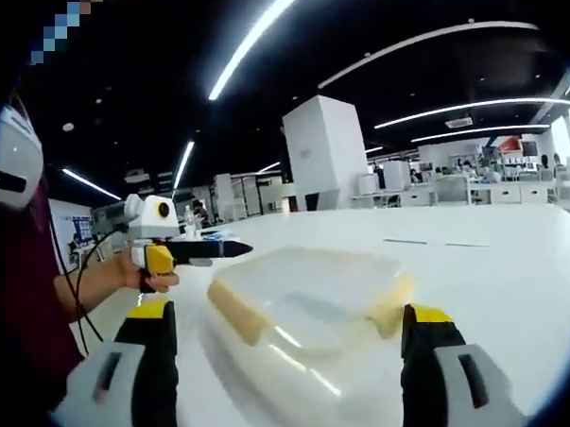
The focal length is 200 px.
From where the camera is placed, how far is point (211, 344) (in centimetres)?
20.0

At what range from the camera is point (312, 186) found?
3.534 meters

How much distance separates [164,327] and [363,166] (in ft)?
12.681

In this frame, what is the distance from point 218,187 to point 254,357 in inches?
252.56

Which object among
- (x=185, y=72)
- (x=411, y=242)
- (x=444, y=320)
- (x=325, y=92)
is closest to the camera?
(x=444, y=320)

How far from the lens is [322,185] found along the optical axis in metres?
3.316

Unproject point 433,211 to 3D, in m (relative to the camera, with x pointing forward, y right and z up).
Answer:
(0.734, 0.679, 0.017)

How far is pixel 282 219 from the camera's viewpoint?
1457 mm

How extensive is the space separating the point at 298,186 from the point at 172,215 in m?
3.645

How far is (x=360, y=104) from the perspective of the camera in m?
3.673

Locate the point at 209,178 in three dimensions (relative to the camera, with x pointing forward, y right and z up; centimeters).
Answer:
(619.7, -249.0, 117.8)

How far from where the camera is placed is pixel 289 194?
432.3 cm

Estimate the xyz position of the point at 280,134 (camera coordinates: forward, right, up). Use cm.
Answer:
(453.3, -11.9, 189.2)

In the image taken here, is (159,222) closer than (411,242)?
Yes

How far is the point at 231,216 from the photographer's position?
20.436 ft

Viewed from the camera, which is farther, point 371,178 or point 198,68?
point 371,178

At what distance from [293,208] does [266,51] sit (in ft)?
10.313

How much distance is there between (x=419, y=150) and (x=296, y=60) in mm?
5714

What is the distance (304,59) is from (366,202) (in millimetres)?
2450

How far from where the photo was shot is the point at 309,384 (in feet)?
0.418

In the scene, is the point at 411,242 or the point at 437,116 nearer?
the point at 411,242

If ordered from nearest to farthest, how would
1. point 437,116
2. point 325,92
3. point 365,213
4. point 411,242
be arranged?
point 411,242 → point 365,213 → point 325,92 → point 437,116

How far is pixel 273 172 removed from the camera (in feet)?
19.886
